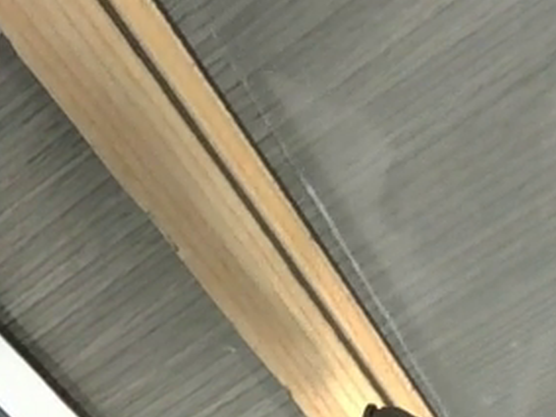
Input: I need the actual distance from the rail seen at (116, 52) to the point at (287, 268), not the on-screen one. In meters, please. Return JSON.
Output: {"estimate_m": 0.05}
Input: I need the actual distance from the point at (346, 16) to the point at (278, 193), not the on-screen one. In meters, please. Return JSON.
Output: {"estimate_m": 0.03}
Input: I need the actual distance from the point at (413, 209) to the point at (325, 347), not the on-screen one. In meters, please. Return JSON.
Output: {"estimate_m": 0.03}
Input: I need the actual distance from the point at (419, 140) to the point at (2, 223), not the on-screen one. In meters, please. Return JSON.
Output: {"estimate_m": 0.08}
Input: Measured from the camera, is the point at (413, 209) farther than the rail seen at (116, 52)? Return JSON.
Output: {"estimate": true}
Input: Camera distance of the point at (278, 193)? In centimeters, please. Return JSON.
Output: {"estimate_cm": 17}
